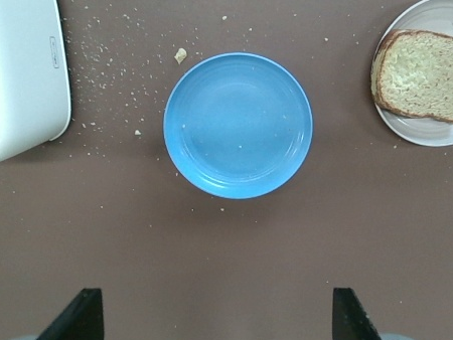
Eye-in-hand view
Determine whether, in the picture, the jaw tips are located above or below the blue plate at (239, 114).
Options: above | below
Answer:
below
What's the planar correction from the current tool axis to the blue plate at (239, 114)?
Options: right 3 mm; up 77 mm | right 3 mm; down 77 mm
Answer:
right 3 mm; up 77 mm
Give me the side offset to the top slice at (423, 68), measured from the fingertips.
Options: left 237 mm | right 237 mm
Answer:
right 237 mm
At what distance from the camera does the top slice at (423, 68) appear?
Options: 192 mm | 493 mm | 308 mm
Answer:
493 mm
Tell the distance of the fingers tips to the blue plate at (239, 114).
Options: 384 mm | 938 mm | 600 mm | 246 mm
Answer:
384 mm
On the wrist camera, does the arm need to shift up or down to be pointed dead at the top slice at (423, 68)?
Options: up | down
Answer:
up
